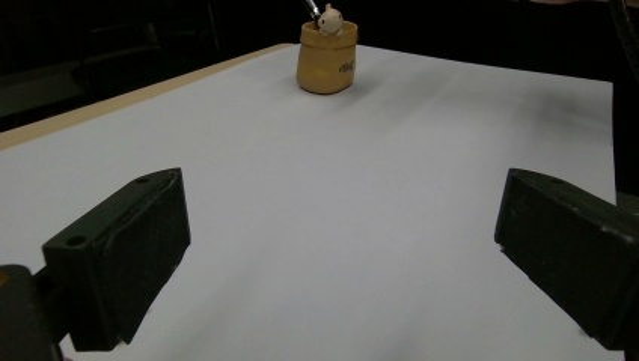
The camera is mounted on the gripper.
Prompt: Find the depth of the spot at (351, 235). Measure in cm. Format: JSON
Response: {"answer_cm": 23.1}

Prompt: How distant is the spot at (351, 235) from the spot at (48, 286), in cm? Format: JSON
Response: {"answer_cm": 18.6}

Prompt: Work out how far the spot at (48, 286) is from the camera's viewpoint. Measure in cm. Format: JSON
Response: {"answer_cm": 6.1}

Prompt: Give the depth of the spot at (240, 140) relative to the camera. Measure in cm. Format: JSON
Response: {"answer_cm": 34.0}

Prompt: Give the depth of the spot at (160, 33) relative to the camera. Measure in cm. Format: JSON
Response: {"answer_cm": 147.1}

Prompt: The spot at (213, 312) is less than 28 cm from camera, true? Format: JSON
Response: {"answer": true}

